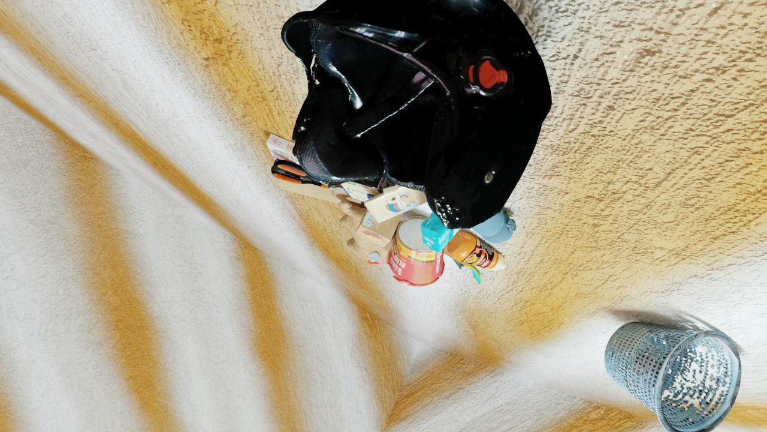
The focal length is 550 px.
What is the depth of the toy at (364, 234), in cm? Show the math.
Edges: (338, 204), (398, 224)
Real size across the view ≈ 16.2 cm
Apparent size = √((398 - 338)² + (224 - 204)²) = 63 px
Distance from the camera = focal length × real size / apparent size = 550 × 16.2 / 63 = 141.4 cm
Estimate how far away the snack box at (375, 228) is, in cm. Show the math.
Edges: (396, 215), (382, 247)
Real size across the view ≈ 7.9 cm
Apparent size = √((396 - 382)² + (247 - 215)²) = 35 px
Distance from the camera = focal length × real size / apparent size = 550 × 7.9 / 35 = 124.1 cm
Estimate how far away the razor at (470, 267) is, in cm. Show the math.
Edges: (453, 259), (481, 282)
Real size across the view ≈ 9.5 cm
Apparent size = √((481 - 453)² + (282 - 259)²) = 36 px
Distance from the camera = focal length × real size / apparent size = 550 × 9.5 / 36 = 145.1 cm
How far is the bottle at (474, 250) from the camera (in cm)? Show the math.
Edges: (453, 236), (504, 267)
Real size across the view ≈ 13.5 cm
Apparent size = √((504 - 453)² + (267 - 236)²) = 60 px
Distance from the camera = focal length × real size / apparent size = 550 × 13.5 / 60 = 123.8 cm
